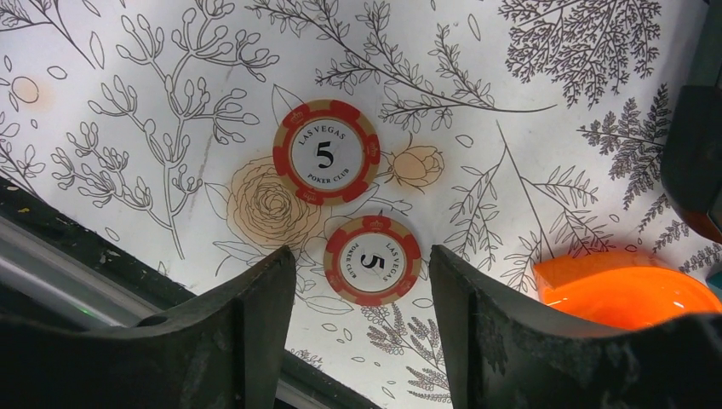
camera-to-point (619, 302) distance = 0.143 metres
distance from point (389, 152) to point (465, 103) = 0.033 metres
deeper object, point (524, 55) vs point (374, 341) = point (374, 341)
estimated depth of point (454, 38) = 0.128 metres
point (524, 55) distance from point (113, 216) = 0.168 metres
